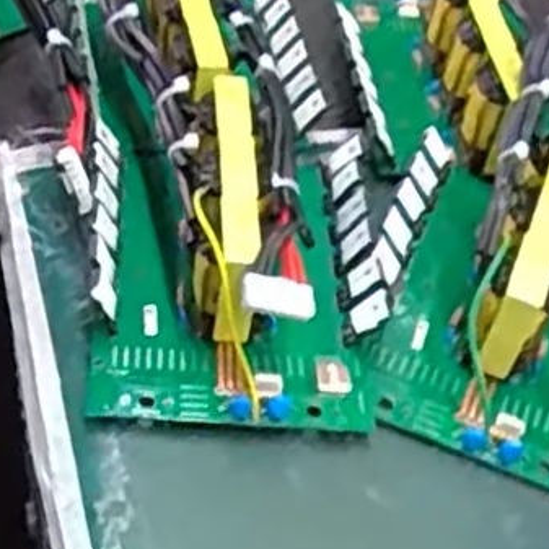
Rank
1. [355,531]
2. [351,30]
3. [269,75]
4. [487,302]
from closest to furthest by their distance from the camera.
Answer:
[355,531]
[487,302]
[269,75]
[351,30]

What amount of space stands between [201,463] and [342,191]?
0.177 m

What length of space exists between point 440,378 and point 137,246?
0.521 feet

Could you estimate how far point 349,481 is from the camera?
0.456 meters

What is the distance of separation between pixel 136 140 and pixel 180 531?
0.259m

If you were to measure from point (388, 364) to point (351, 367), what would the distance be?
0.065 ft

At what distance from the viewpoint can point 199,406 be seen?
1.523 feet

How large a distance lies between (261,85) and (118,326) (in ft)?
0.519

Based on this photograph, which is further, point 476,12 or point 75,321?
point 476,12

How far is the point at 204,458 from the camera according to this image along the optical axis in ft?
1.484

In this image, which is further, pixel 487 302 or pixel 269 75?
pixel 269 75

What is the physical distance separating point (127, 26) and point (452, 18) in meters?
0.189

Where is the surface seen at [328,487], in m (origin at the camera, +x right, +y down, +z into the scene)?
(0.023, 0.090, 0.452)

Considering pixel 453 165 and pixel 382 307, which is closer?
pixel 382 307

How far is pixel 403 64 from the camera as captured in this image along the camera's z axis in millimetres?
678

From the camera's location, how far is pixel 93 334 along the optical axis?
48.8 cm

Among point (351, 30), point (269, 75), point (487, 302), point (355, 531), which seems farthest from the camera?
point (351, 30)

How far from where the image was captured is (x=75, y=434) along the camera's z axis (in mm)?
454

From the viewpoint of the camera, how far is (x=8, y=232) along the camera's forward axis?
0.539 meters

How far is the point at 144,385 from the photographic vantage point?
46.7 centimetres

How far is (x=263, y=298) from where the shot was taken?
0.441 m

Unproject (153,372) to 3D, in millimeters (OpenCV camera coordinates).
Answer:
(-53, 43, 473)

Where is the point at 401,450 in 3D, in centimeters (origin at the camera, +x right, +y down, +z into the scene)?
(5.5, 7.7, 47.3)
